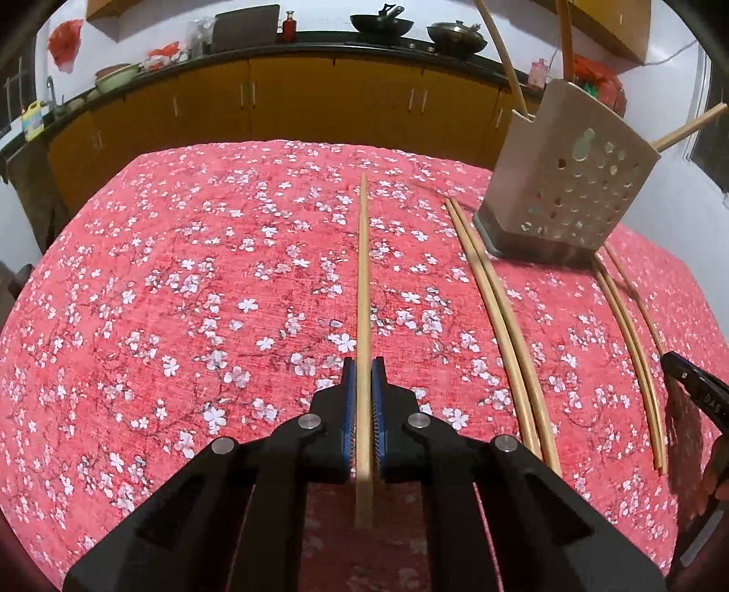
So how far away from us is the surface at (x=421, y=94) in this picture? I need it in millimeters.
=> The surface at (x=421, y=94) sits about 978 millimeters away.
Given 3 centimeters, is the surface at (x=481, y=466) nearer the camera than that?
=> no
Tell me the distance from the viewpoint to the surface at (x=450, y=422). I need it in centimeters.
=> Close to 11.7 centimeters.
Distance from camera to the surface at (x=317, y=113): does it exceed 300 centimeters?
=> no
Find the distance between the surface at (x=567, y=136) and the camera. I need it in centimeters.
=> It's 11.7 centimeters away.
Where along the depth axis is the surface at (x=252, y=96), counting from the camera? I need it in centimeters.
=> Roughly 94.7 centimeters from the viewpoint.
